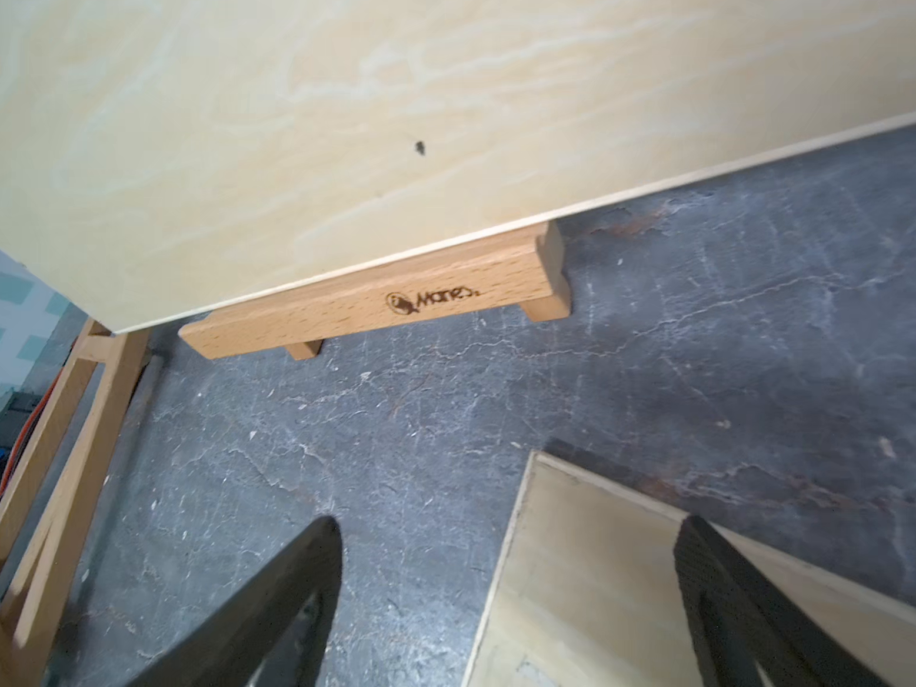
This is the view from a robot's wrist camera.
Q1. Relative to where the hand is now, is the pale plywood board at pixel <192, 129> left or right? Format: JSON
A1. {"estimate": "left"}

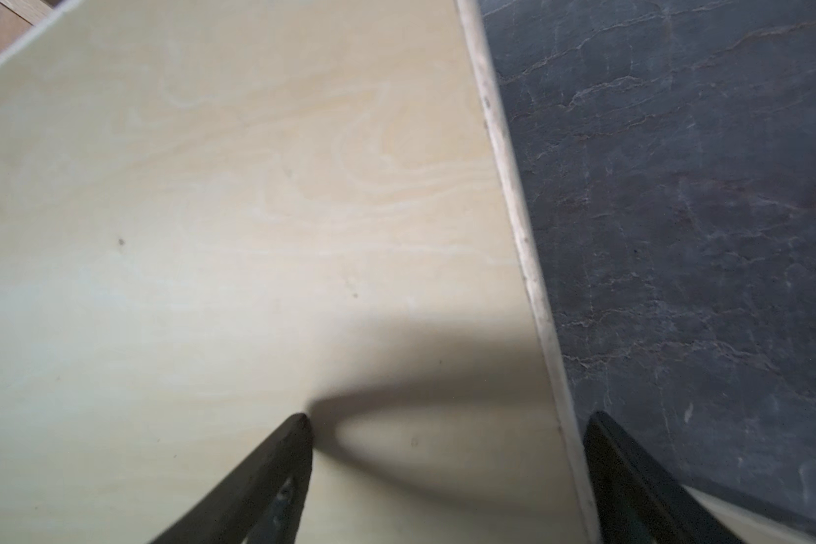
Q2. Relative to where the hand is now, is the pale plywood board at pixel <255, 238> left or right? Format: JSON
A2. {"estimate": "left"}

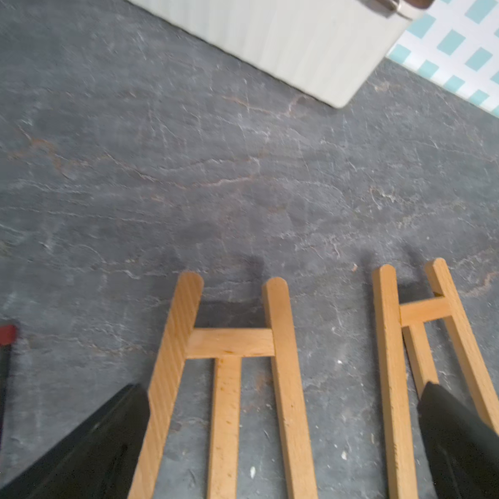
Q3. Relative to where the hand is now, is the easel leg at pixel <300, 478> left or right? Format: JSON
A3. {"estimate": "right"}

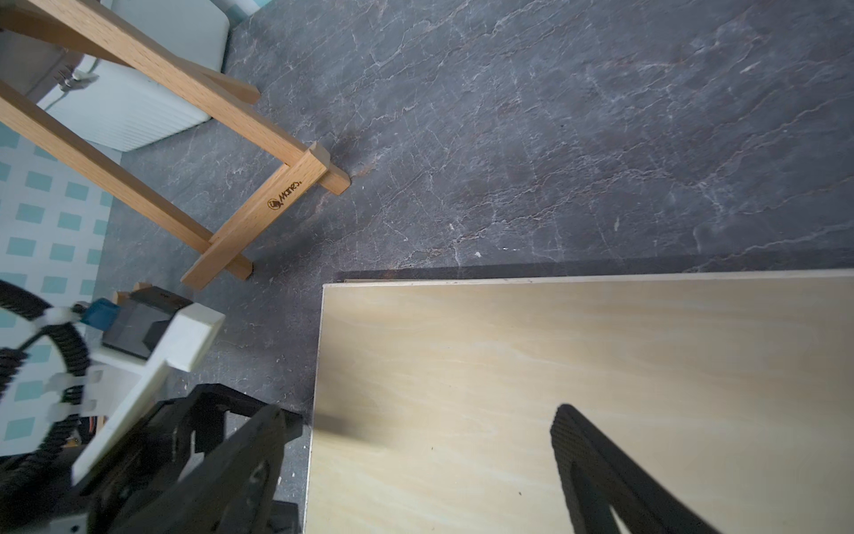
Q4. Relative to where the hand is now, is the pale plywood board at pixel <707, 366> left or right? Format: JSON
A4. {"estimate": "right"}

